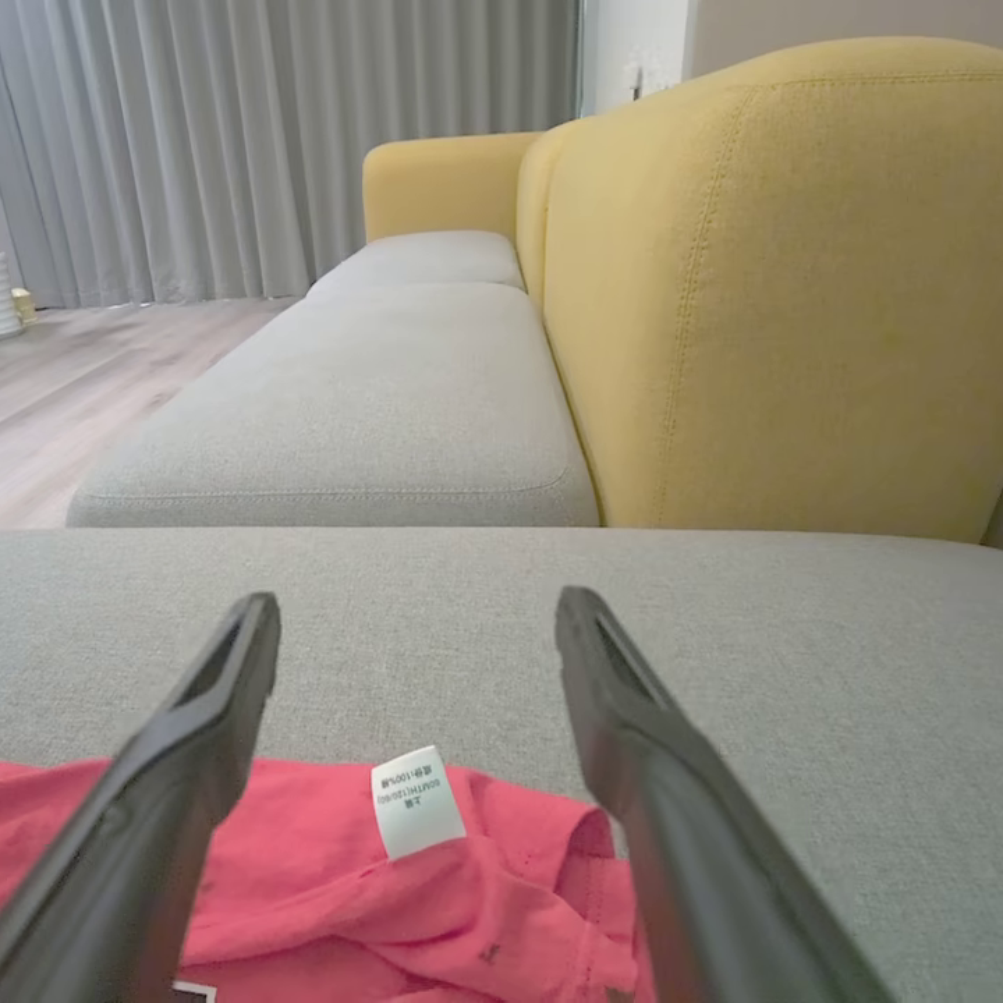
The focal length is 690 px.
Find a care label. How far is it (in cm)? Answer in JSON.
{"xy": [410, 784], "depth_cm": 22.0}
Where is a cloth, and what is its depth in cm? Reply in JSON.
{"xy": [484, 917], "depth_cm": 20.9}
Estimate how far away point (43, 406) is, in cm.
219.6
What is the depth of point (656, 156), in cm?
57.9
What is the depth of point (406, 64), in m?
3.229
